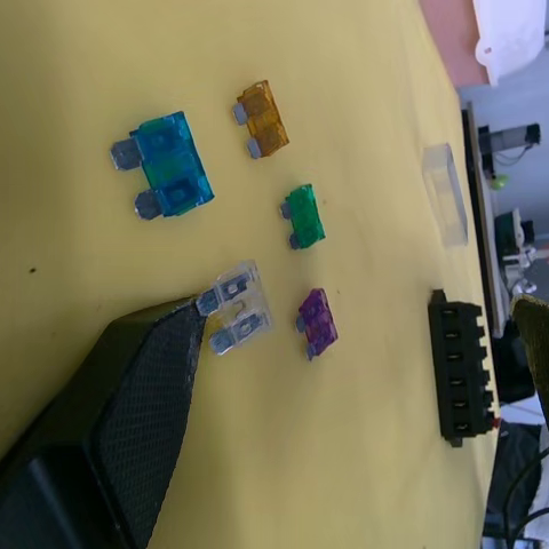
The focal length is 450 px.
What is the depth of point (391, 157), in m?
0.268
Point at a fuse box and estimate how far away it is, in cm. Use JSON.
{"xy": [461, 367], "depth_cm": 29.6}
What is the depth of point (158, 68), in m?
0.095
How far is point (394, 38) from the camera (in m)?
0.323
